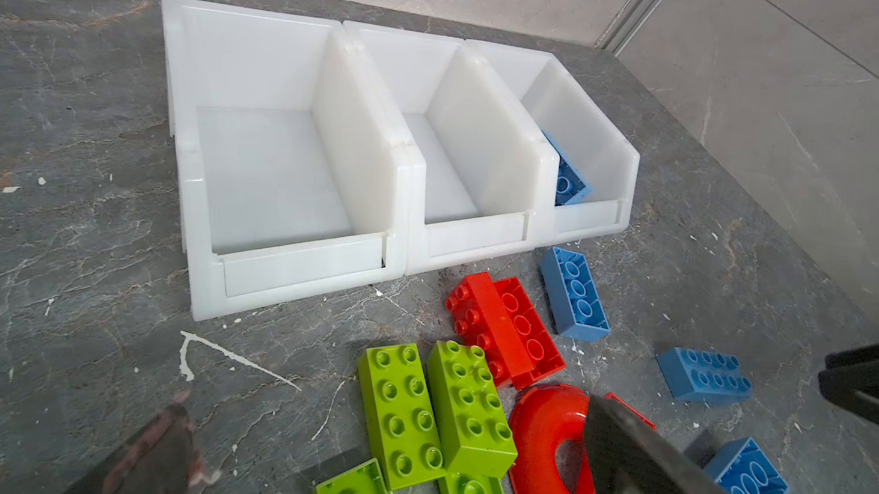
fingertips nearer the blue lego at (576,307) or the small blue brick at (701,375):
the blue lego
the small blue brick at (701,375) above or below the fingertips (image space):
above
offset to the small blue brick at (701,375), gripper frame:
right 23.8 cm, down 16.0 cm and forward 15.6 cm
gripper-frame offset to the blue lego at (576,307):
right 13.8 cm, down 11.0 cm and forward 17.1 cm
